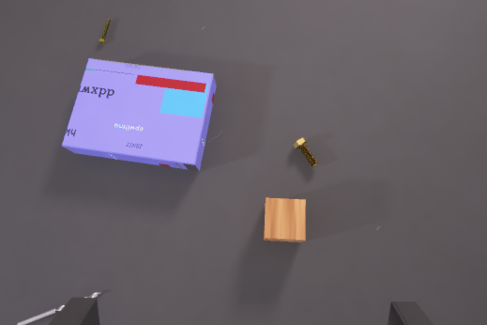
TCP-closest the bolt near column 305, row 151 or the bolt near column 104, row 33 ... The bolt near column 305, row 151.
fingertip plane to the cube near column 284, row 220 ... 4.6 inches.
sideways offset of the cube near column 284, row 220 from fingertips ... Right by 1.0 inches.
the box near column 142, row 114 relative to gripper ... Left by 3.1 inches / up by 1.5 inches / forward by 6.6 inches.
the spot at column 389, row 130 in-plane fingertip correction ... Right by 4.4 inches / up by 0.9 inches.
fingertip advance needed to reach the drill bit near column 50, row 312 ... 4.4 inches.
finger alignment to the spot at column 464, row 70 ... Right by 7.0 inches / up by 2.6 inches.
